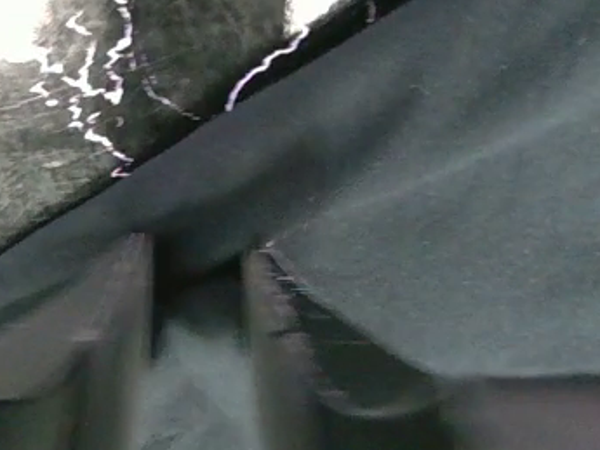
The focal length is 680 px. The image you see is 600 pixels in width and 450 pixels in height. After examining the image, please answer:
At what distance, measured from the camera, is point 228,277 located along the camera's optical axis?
0.493ft

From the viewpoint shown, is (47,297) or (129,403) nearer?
(129,403)

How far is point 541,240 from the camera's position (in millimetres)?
153

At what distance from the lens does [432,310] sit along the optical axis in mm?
163

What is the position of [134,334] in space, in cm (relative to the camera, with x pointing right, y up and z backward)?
(-2.8, -1.8, -11.3)

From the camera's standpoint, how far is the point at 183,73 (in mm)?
125

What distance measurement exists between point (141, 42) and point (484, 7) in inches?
2.40

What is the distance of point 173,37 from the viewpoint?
0.120 metres

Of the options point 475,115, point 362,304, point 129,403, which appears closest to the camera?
point 129,403

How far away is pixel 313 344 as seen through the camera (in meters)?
0.091

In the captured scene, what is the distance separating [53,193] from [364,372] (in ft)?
0.278

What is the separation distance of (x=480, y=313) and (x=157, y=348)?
0.244 feet

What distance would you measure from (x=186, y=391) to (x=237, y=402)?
1.2 centimetres

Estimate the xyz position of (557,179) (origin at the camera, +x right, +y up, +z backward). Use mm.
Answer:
(51, 9, -143)

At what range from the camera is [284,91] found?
128mm

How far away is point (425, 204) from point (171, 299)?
0.059 meters

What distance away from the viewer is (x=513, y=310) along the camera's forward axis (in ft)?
0.539

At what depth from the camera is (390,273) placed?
6.12 inches

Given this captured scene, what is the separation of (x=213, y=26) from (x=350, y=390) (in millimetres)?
74

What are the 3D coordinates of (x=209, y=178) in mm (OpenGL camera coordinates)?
(-19, 10, -137)

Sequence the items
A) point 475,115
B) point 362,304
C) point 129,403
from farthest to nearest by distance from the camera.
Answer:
point 362,304 → point 475,115 → point 129,403

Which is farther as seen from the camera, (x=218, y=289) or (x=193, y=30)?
(x=218, y=289)

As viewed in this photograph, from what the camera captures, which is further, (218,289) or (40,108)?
(218,289)
